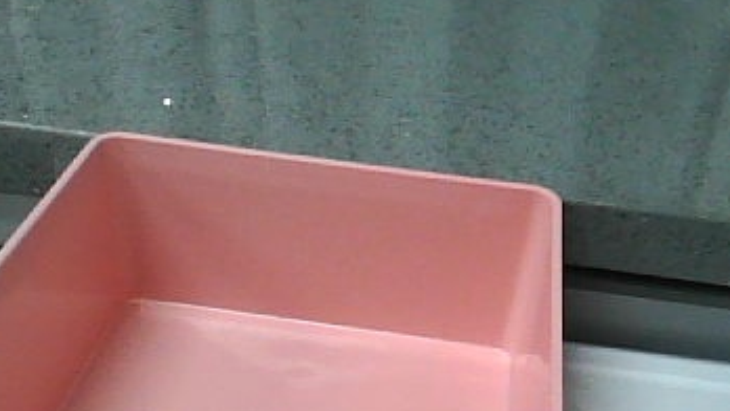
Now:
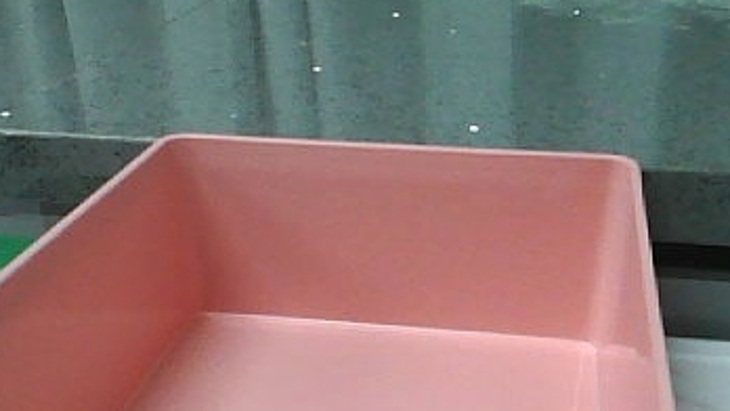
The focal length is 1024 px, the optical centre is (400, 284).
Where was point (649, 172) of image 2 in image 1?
[570, 204]
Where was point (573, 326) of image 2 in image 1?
[490, 335]
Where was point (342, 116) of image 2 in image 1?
[278, 108]
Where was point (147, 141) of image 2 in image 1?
[80, 136]
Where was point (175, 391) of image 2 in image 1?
[107, 397]
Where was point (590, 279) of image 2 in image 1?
[508, 298]
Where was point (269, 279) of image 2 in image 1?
[200, 276]
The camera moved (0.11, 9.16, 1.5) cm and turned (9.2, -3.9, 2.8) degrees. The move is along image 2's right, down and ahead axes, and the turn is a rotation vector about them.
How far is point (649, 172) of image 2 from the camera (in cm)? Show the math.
Match in image 1: (570, 204)
Lens distortion: small
Without the rotation = (570, 204) rotated by (-9.2, 3.9, -2.8) degrees = (642, 359)
Parallax in y = 359 - 172 = 187 px
Pixels from centre = 359 - 284 = 75 px
Depth = (focal length * move down - pixels from centre * move ahead) / parallax = (1024 * 9.16 - 75 * 1.5) / 187 = (9379.84 - 112.5) / 187 = 9267.34 / 187 = 49.6 cm
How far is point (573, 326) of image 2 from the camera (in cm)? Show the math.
Match in image 1: (490, 335)
Lens distortion: small
Without the rotation = (490, 335) rotated by (-9.2, 3.9, -2.8) degrees = (570, 497)
Parallax in y = 497 - 326 = 171 px
Pixels from centre = 497 - 284 = 213 px
Depth = (focal length * move down - pixels from centre * move ahead) / parallax = (1024 * 9.16 - 213 * 1.5) / 171 = (9379.84 - 319.5) / 171 = 9060.34 / 171 = 53.0 cm
